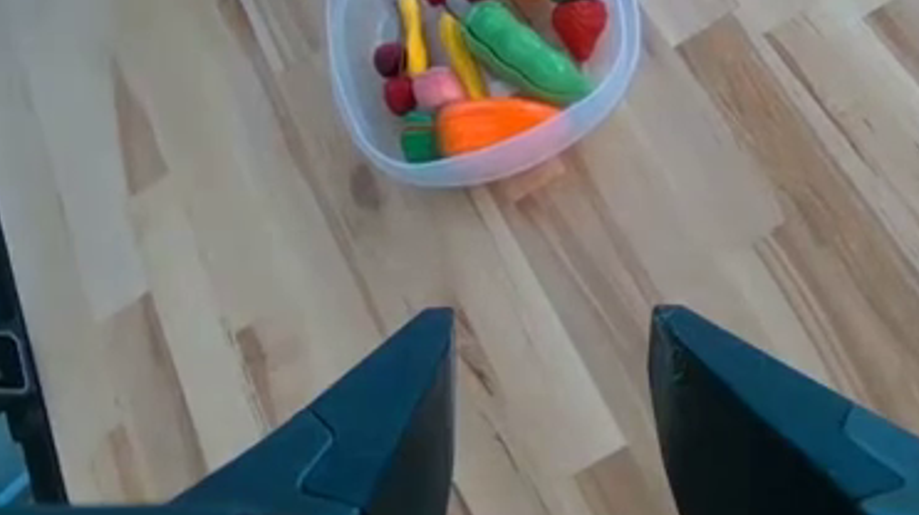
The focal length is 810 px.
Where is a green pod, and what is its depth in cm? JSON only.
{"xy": [528, 63], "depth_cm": 44.8}
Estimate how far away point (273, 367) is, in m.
0.47
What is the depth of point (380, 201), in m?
0.49
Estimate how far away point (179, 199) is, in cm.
53.1
